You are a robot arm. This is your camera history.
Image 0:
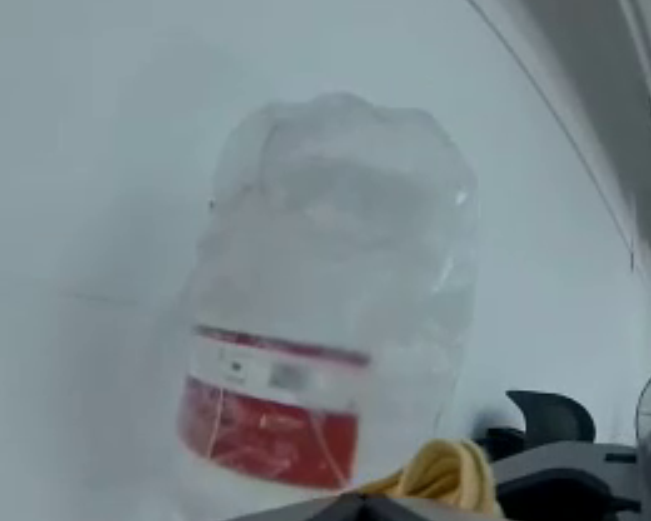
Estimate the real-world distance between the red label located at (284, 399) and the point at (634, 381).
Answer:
They're about 295.2 centimeters apart.
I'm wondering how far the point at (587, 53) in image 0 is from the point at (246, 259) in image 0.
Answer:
232.4 centimeters or so.
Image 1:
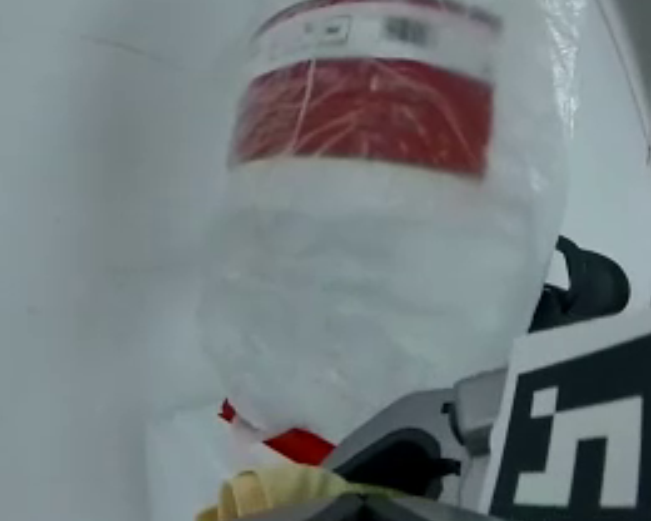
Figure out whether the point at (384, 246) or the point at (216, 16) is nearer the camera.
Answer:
The point at (384, 246), by the look of it.
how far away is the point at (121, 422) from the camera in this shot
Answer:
I'd say 28.8 centimeters.
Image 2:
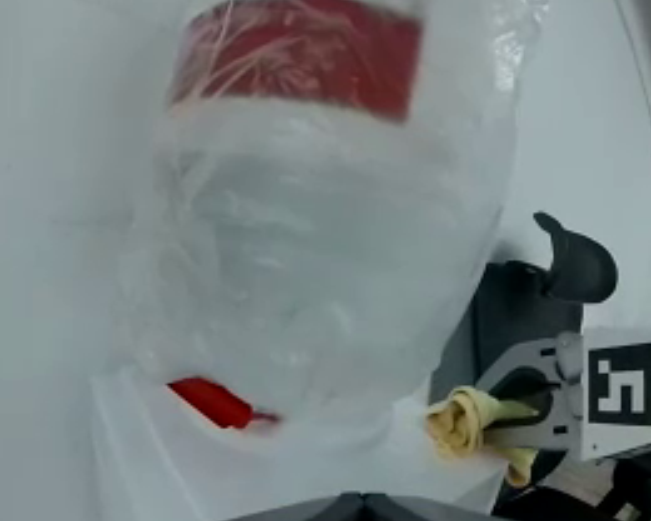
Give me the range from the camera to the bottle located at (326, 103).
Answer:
About 16.0 centimeters.
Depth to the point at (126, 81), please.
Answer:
Approximately 29.0 centimeters.
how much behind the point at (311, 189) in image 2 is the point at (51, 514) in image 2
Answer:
That's about 12.2 centimeters.
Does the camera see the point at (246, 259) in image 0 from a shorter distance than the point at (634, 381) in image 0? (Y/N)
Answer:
Y
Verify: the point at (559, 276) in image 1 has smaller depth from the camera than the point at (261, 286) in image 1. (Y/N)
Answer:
N
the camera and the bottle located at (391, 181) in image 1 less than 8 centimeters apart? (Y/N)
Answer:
N
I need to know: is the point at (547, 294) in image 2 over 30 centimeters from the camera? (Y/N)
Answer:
Y
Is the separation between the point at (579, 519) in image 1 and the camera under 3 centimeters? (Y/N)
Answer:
N
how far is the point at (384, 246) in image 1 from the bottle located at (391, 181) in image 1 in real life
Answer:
About 3.0 centimeters, straight-line.
